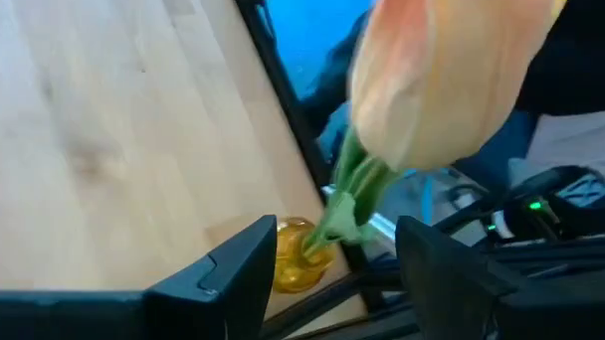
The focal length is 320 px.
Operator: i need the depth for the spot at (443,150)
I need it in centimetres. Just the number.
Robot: 13.9
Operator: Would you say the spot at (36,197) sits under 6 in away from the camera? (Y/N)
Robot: N.
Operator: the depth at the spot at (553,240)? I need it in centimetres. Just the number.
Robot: 37.2
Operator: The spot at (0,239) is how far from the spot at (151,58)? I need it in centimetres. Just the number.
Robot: 22.5
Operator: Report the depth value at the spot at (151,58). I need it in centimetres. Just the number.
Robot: 36.9
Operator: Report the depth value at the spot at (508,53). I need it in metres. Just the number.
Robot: 0.117
